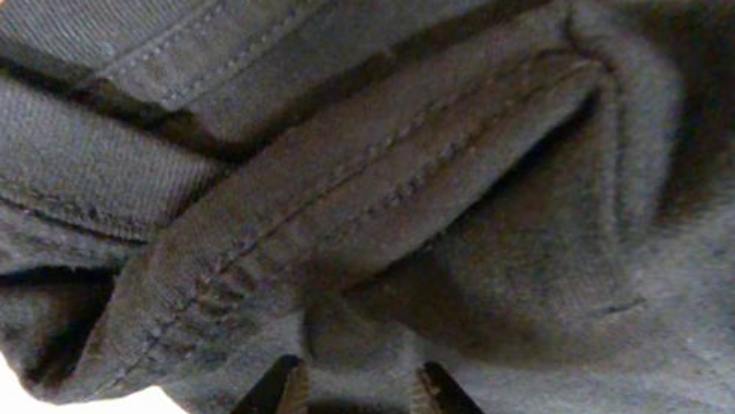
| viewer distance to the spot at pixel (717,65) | 3.1 in. |
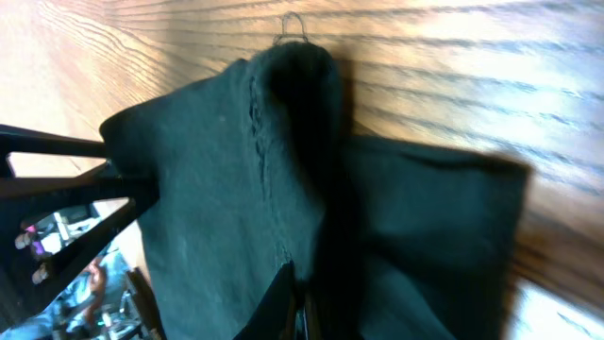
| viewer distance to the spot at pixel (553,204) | 2.9 in. |
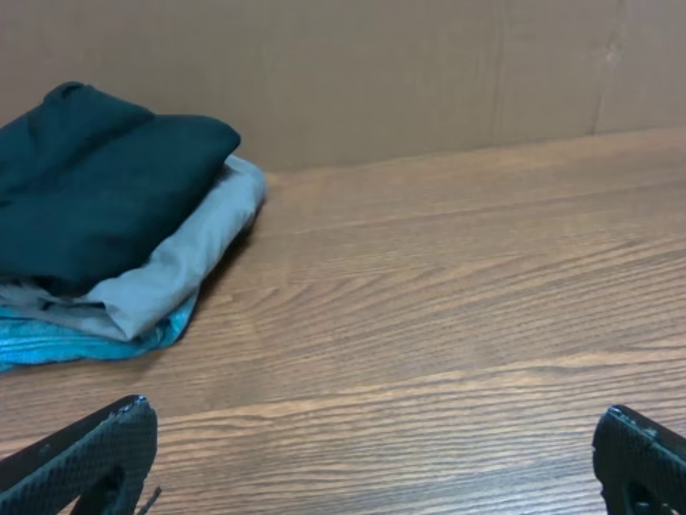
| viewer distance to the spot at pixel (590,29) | 21.1 in. |
